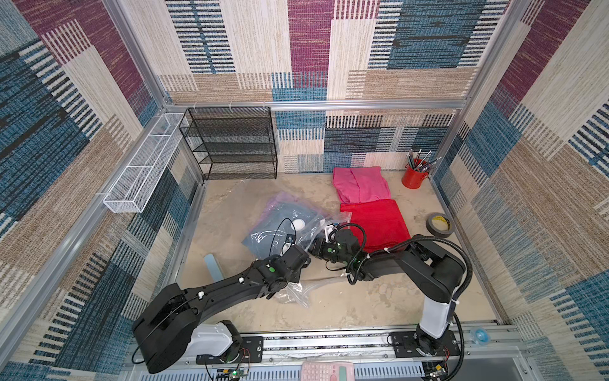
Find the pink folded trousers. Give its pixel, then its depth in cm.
(355, 184), 110.6 cm
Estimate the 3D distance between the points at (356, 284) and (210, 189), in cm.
84.5
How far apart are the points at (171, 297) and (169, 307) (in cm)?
4.5
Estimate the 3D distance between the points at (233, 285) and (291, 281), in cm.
27.3
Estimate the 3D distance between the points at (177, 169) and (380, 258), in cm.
92.2
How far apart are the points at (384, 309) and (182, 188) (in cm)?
97.5
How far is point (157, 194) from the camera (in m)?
0.91
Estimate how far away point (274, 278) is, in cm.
59.6
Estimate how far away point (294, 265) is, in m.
0.67
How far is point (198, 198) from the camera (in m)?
1.19
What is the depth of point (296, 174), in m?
1.26
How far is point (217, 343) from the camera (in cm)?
58.7
